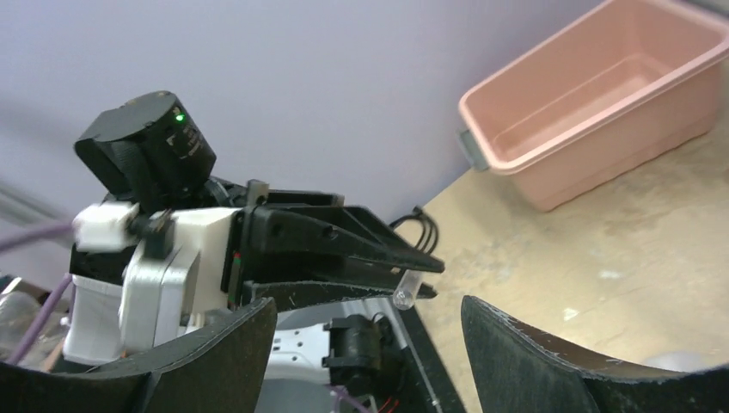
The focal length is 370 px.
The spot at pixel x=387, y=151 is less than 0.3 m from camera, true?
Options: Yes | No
No
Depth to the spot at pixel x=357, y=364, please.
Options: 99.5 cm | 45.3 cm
45.3 cm
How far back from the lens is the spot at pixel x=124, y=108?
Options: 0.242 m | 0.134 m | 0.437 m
0.242 m
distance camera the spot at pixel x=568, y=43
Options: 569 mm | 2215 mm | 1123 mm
569 mm
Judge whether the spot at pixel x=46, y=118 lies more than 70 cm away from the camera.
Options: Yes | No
No
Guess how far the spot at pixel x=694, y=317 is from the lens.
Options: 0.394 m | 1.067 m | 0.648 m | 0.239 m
0.394 m
